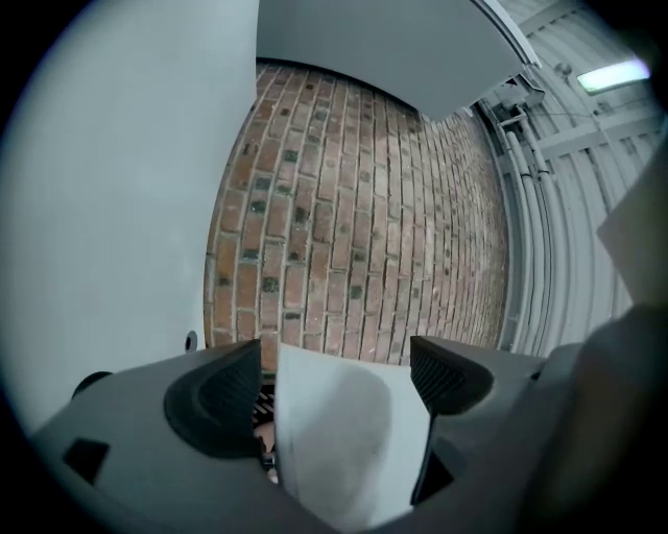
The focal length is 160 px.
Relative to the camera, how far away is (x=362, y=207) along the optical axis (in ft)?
1.49

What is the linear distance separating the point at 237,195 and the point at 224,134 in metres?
0.16

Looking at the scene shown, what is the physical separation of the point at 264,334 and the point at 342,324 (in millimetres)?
212

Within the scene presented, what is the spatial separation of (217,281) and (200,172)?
0.810ft

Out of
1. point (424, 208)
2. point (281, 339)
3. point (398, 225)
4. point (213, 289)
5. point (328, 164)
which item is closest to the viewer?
point (213, 289)

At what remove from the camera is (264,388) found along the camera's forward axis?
1.121 ft

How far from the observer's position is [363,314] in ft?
1.48

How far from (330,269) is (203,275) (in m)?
0.32

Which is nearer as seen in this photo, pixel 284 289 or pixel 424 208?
pixel 284 289

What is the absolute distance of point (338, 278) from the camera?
0.43 metres

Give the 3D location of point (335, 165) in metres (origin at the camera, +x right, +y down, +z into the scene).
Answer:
(-0.003, -0.294, 0.429)

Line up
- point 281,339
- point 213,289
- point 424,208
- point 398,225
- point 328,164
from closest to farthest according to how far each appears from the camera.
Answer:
point 213,289, point 281,339, point 328,164, point 398,225, point 424,208

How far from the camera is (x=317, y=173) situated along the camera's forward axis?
1.351 feet

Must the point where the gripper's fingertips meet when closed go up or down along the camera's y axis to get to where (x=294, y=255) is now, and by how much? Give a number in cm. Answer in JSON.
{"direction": "up", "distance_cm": 7.4}

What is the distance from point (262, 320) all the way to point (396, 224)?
1.590 ft

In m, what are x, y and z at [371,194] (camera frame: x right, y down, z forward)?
(0.107, -0.215, 0.463)

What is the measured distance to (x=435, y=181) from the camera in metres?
0.57

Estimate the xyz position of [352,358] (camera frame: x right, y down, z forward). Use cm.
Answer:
(4.7, 29.0, 43.6)

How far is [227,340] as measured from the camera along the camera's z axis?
1.084 ft

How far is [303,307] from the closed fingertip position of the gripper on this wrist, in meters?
0.31

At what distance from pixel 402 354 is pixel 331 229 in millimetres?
494

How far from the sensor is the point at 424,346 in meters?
0.07

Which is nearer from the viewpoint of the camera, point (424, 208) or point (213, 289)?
point (213, 289)

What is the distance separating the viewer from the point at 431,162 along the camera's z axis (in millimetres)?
571

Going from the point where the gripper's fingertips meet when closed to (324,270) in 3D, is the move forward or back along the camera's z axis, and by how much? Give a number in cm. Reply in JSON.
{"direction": "forward", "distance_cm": 30.4}

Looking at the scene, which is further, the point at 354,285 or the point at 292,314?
the point at 354,285

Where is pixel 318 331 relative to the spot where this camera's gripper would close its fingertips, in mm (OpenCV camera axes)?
(-56, 132, 296)
